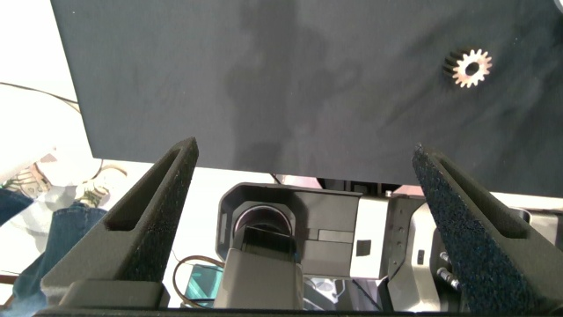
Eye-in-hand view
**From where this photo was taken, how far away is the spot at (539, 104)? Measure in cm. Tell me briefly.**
From the lens, the spot at (539, 104) is about 35.9 cm away.

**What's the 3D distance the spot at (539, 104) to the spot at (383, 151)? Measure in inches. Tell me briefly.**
Straight-line distance, the spot at (539, 104) to the spot at (383, 151): 7.8 in.

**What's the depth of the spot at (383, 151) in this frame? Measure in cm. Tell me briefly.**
The camera sees the spot at (383, 151) at a depth of 39.3 cm.

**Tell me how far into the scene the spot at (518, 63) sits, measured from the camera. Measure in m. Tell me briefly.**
The spot at (518, 63) lies at roughly 0.335 m from the camera.

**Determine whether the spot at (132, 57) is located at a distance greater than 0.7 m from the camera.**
no

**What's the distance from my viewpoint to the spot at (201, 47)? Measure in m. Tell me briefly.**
Along the camera's viewing axis, the spot at (201, 47) is 0.328 m out.

